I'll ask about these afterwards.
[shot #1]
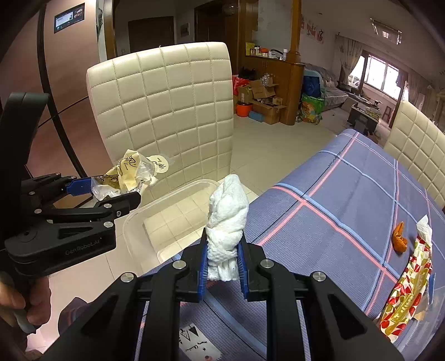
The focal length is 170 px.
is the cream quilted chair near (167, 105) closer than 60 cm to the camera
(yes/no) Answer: yes
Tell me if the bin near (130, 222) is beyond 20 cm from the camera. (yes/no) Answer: yes
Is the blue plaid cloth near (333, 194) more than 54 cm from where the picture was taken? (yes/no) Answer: no
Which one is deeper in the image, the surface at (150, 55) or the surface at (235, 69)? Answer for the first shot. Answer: the surface at (235, 69)
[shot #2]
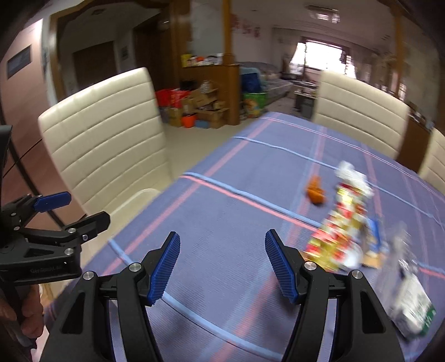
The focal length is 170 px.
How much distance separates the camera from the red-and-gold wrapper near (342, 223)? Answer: 19.0 cm
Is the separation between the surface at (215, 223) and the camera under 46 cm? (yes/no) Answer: yes
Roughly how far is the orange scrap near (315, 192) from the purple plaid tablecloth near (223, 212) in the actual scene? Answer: 14.3 cm
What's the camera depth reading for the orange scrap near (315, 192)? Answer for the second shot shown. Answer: 23.1 cm
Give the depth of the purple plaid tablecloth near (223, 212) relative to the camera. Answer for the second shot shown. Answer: 23.2 cm
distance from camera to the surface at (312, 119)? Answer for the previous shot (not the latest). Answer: 215.8 cm
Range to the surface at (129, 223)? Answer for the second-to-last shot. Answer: 35.6 cm
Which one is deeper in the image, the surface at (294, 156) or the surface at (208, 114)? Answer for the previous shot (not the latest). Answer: the surface at (294, 156)
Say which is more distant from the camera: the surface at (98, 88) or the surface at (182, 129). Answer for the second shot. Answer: the surface at (182, 129)
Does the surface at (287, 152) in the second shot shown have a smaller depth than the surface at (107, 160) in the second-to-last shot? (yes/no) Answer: yes
